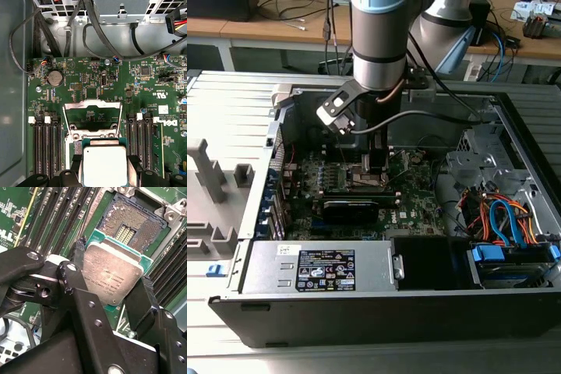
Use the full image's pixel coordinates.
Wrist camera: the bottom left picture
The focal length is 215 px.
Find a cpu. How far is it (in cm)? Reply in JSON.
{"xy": [112, 274], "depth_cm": 14.3}
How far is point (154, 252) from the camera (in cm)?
19.8
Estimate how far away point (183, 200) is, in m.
0.173
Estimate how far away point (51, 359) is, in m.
0.064
